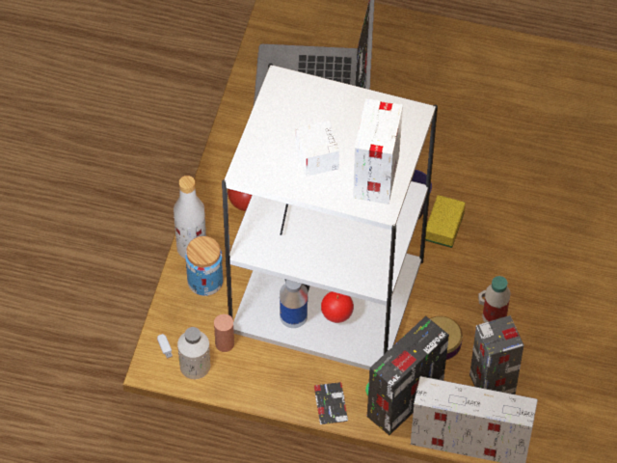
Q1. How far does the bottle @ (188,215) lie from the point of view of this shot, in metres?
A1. 4.30

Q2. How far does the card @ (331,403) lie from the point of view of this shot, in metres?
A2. 4.25

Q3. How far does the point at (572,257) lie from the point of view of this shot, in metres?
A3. 4.43

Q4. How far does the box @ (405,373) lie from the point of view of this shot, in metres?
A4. 4.06

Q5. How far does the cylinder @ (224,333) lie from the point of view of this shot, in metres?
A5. 4.25

